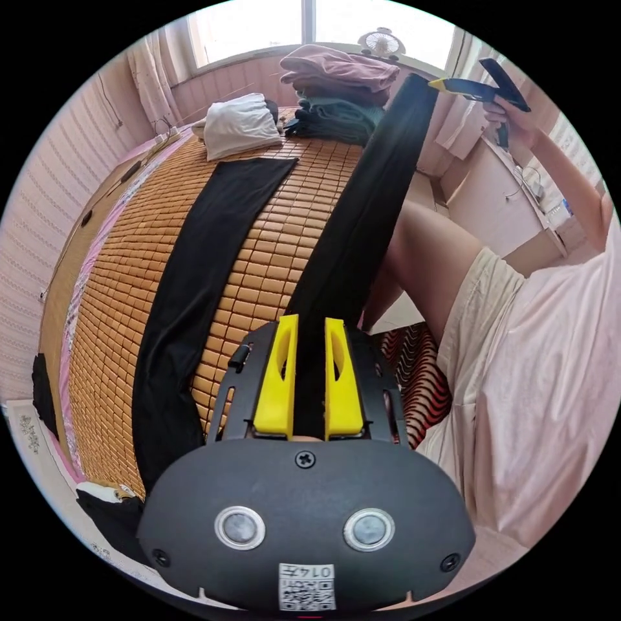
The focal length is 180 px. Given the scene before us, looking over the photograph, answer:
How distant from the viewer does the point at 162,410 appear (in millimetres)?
238

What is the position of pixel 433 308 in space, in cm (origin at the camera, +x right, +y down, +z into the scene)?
(20.4, -1.3, 27.0)

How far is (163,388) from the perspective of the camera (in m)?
0.248

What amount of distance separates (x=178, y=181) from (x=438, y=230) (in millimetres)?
731

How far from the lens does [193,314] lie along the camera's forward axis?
28.3 centimetres

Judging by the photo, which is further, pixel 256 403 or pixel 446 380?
pixel 446 380

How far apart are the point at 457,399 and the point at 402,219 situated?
33.7 cm

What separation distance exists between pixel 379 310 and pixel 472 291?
370mm

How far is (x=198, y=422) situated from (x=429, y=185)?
1906 millimetres

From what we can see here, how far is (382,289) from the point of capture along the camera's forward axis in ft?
1.559

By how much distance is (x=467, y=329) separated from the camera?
0.210 m

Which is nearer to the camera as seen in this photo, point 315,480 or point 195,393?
point 315,480

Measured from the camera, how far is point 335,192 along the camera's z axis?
0.353 metres

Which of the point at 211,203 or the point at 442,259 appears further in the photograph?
the point at 211,203

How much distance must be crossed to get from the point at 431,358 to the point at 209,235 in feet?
1.606

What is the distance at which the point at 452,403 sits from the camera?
8.71 inches

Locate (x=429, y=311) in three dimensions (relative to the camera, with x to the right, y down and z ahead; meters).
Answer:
(0.203, -0.009, 0.279)

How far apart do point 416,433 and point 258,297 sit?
35.8cm

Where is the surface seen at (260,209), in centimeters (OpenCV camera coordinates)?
(-11.2, -22.7, 33.8)

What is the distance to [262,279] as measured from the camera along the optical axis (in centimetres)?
30.3

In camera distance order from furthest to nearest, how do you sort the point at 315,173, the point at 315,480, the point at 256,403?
the point at 315,173 → the point at 256,403 → the point at 315,480

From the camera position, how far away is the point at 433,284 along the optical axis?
264mm

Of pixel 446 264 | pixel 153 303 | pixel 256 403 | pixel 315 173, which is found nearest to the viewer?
pixel 256 403
